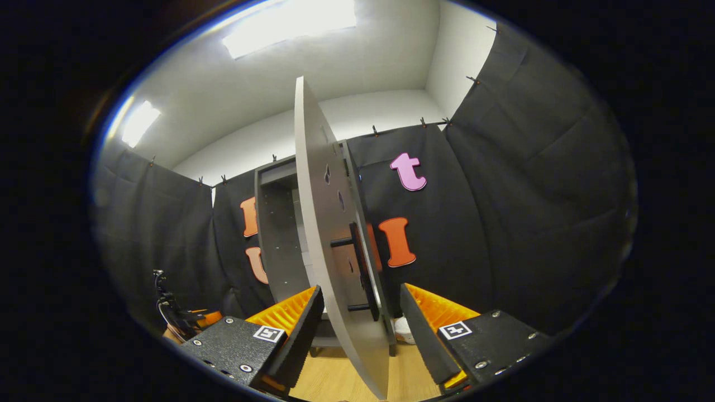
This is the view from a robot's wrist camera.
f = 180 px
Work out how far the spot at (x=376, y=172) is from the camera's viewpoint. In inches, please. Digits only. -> 45.5
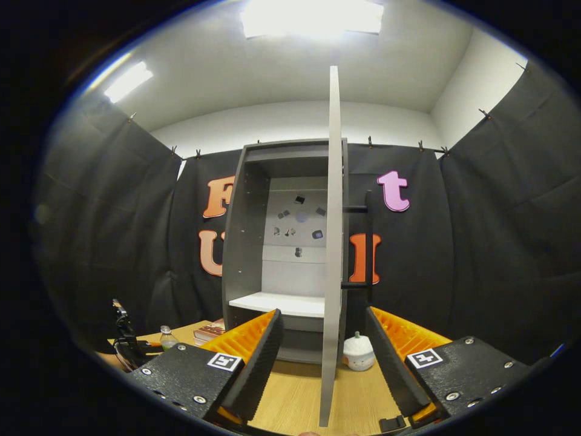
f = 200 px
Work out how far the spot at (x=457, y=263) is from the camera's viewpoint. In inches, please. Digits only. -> 29.4
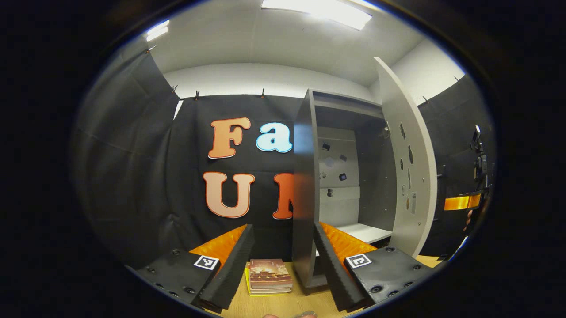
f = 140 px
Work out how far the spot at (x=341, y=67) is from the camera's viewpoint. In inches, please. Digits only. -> 60.0
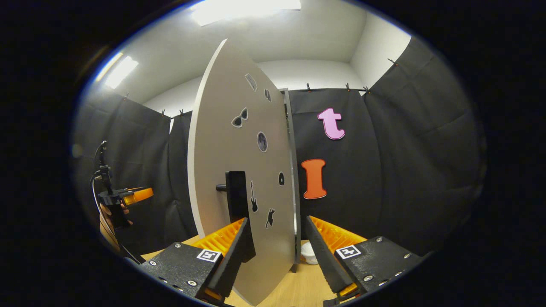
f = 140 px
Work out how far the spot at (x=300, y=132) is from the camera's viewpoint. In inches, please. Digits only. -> 40.4
